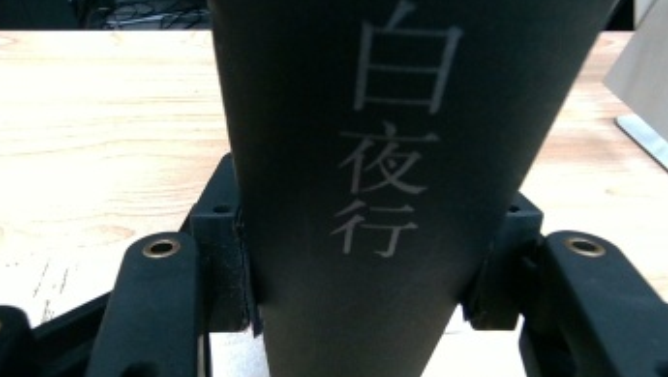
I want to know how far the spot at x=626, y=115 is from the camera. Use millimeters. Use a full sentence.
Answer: The spot at x=626, y=115 sits 285 millimeters from the camera.
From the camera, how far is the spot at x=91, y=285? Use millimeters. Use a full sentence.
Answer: The spot at x=91, y=285 sits 161 millimeters from the camera.
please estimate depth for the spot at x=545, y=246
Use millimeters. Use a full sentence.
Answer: The depth of the spot at x=545, y=246 is 75 millimeters.
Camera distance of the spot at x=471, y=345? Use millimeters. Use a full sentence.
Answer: From the viewpoint of this photo, the spot at x=471, y=345 is 161 millimeters away.
